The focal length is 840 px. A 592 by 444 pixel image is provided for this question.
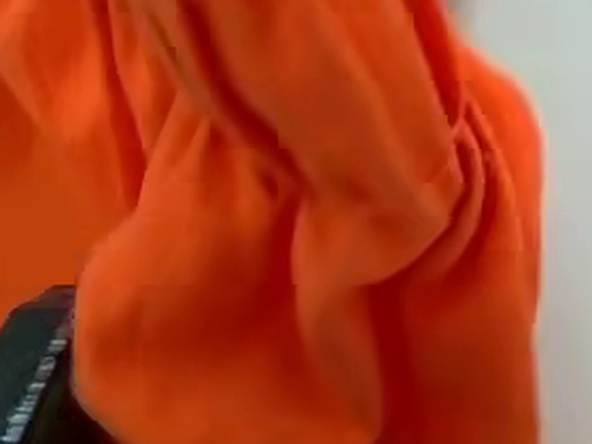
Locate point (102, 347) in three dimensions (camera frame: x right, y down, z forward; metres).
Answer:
(-0.015, 0.010, 0.067)

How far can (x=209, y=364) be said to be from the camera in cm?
6.8

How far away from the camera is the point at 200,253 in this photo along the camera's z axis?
2.66 inches

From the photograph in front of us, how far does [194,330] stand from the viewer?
0.223 feet

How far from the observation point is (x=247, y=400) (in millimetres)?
69

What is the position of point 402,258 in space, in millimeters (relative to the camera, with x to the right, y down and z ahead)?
(9, 3, 68)

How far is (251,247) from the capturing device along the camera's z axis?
0.068m

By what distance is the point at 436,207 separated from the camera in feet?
0.222

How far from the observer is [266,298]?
0.227 ft

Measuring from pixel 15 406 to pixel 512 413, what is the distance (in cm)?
4.7

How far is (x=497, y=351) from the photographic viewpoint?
0.079 metres

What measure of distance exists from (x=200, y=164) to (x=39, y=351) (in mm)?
20

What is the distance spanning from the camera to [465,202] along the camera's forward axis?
7.1 cm

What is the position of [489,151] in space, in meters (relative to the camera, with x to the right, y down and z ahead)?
(0.017, -0.006, 0.075)

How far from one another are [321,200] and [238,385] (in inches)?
0.65

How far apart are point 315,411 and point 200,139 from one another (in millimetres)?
25
